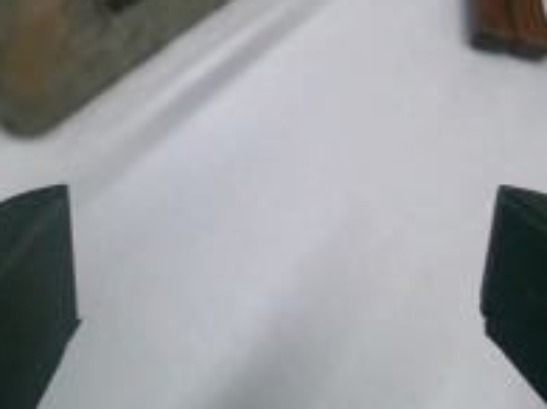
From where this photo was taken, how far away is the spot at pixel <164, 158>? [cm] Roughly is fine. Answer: About 20 centimeters
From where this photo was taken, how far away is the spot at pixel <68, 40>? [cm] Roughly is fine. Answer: About 18 centimeters
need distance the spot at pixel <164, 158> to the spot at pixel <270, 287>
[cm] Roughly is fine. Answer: About 6 centimeters
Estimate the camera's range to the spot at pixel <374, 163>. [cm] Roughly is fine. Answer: About 21 centimeters
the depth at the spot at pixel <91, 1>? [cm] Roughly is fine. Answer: About 17 centimeters
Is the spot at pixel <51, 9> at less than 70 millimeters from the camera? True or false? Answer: False
